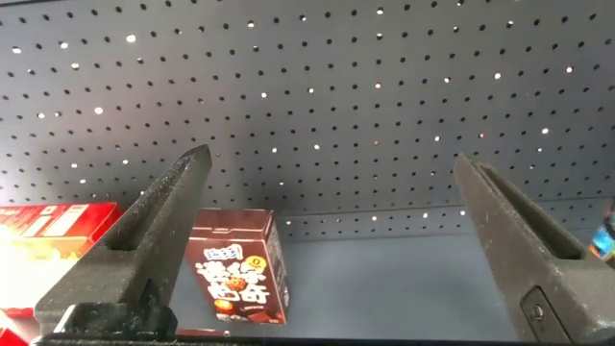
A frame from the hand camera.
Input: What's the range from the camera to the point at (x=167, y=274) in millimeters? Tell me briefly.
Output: 86 millimeters from the camera.
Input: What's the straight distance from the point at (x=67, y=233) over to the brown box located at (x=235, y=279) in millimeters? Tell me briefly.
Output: Just about 183 millimeters.
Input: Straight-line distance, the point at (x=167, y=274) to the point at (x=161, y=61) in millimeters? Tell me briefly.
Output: I'd say 309 millimeters.
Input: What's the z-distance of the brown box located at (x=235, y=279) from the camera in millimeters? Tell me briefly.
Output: 333 millimeters, roughly.
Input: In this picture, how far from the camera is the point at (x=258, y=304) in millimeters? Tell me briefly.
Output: Approximately 360 millimeters.
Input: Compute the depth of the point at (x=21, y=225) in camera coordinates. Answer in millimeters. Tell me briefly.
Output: Estimated at 345 millimeters.
